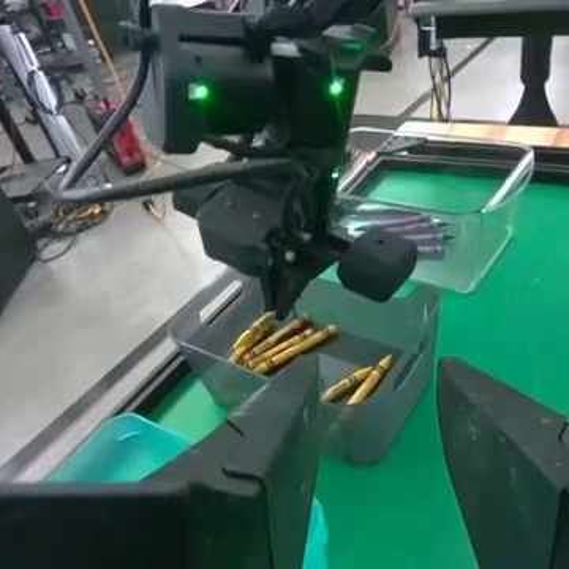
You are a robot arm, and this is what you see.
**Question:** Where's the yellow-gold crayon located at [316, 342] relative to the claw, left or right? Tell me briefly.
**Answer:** The yellow-gold crayon located at [316, 342]? left.

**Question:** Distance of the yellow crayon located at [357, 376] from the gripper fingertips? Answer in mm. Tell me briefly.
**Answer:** Approximately 333 millimeters.

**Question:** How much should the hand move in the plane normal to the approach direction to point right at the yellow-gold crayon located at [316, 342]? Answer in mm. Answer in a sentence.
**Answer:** It's 27 millimeters left and 156 millimeters down.

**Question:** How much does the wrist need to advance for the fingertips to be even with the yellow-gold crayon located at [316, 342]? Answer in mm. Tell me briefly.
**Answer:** Still 340 millimeters.

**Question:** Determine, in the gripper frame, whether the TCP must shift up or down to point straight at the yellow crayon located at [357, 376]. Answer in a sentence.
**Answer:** You'd move down.

